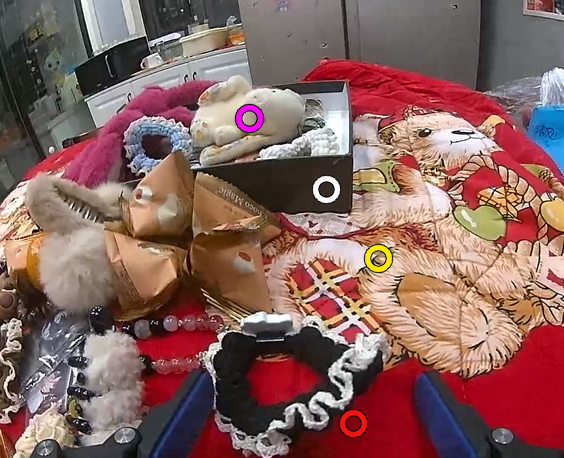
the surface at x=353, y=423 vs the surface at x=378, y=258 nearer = The surface at x=353, y=423
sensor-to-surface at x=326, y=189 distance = 18.4 centimetres
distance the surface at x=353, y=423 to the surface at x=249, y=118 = 24.0 centimetres
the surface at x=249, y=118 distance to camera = 25.5 centimetres
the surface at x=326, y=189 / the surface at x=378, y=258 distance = 5.5 centimetres
